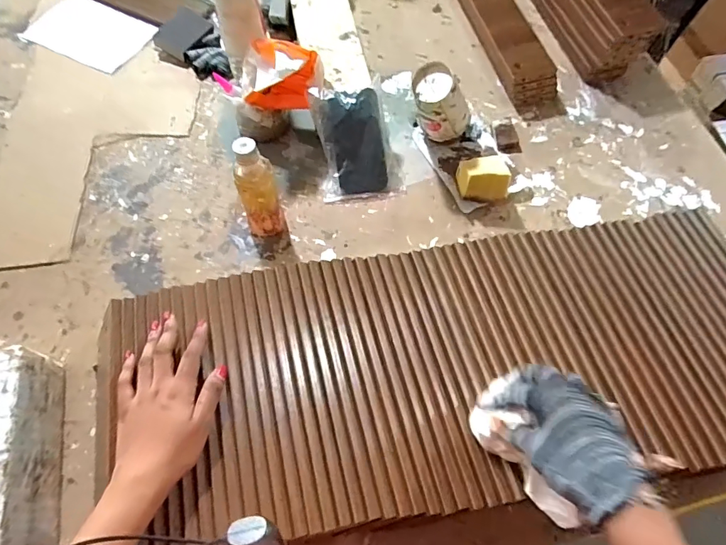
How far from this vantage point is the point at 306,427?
19.10 inches

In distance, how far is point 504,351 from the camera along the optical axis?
0.521 meters

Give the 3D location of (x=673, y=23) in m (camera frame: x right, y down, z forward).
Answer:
(0.693, -0.556, 1.040)

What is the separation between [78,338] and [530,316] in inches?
23.80

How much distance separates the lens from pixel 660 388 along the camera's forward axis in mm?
508

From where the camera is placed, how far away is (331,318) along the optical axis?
1.800ft

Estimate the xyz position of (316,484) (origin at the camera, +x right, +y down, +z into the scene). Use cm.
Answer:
(-4.5, 20.8, 45.8)

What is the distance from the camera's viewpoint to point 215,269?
2.288ft

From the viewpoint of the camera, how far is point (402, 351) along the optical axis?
0.526 metres

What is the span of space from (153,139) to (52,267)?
27.8 centimetres

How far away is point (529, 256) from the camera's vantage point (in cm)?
59.1

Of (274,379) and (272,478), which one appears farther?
(274,379)

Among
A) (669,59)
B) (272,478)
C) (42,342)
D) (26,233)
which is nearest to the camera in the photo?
(272,478)

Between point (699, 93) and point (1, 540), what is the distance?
2127 millimetres

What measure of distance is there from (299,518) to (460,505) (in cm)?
15.5

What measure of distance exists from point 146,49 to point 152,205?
0.402 metres

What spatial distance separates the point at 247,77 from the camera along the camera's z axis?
78.2cm

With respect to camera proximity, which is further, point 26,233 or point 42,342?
point 26,233

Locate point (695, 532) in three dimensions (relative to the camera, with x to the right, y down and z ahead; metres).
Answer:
(0.950, 0.742, 1.331)

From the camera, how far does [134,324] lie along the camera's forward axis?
533mm

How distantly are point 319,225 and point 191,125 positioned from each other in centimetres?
32.9

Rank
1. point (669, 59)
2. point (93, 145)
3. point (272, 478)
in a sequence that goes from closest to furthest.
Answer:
point (272, 478) < point (93, 145) < point (669, 59)

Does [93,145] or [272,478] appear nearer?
[272,478]
